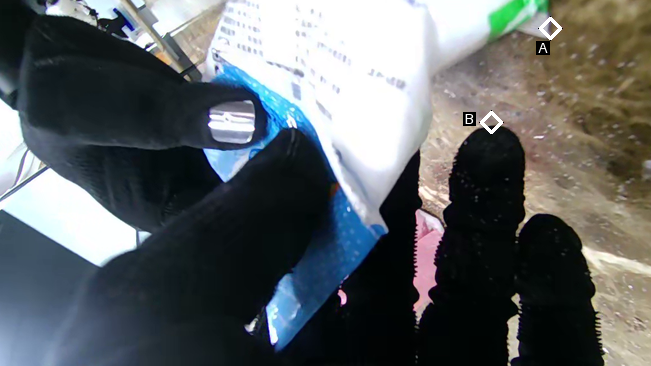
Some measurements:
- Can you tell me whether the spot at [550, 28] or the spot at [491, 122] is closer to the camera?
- the spot at [550, 28]
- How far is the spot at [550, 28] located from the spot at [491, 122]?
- 1.6 in
